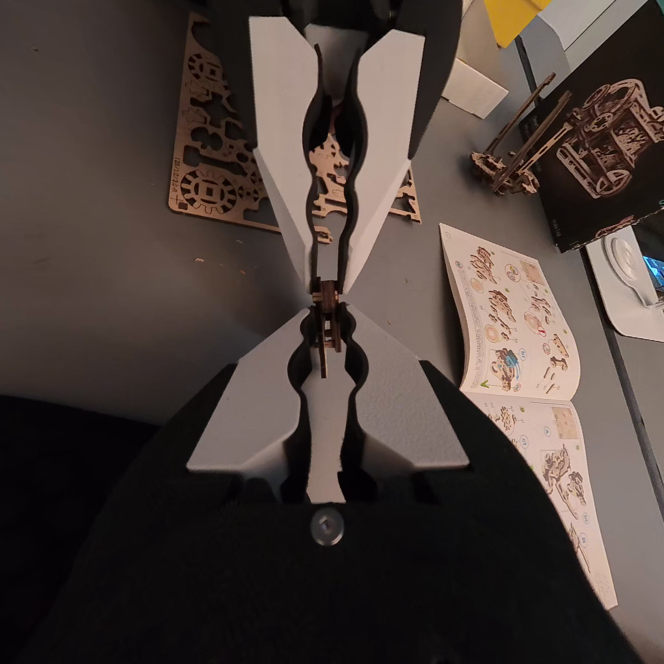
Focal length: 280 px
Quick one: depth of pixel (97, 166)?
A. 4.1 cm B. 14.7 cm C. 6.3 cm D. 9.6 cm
B

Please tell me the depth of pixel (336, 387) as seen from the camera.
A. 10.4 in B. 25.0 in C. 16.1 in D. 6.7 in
D

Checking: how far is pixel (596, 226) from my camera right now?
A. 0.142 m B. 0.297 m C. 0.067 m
B

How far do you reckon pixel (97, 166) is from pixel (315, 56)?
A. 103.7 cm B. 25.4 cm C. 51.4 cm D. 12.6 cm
D

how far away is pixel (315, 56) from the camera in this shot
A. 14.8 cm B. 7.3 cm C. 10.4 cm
C

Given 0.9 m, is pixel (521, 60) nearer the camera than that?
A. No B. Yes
B

